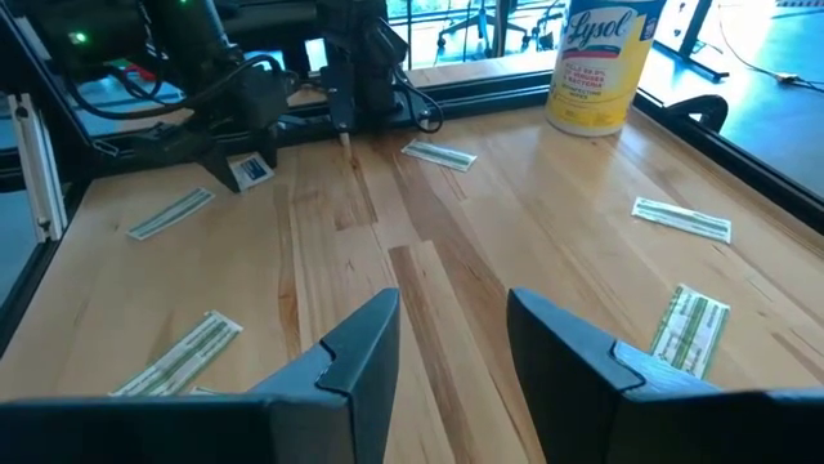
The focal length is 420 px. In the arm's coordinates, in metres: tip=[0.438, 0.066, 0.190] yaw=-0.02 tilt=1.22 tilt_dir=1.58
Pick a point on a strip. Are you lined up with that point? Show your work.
Strip: pixel (161, 380)
Going straight down, the gripper lands: below the image
Gap right in the image: about -0.217 m
Gap up in the image: about 0.088 m
Image right, in the arm's axes = (cos(yaw), sin(yaw)) = (cos(-0.02), sin(-0.02)) = (1.000, -0.020)
Image up, in the arm's axes = (-sin(yaw), cos(yaw)) = (0.020, 1.000)
Move = gap right * image right + gap up * image up = -0.217 * (1.000, -0.020) + 0.088 * (0.020, 1.000) = (-0.215, 0.092) m
Target = tip + move = (0.438, 0.066) + (-0.215, 0.092) = (0.223, 0.158) m
Distance to move = sqrt((-0.215)^2 + 0.092^2) = 0.234 m
Lined up (within 0.02 m)? 0.234 >= 0.02, so no
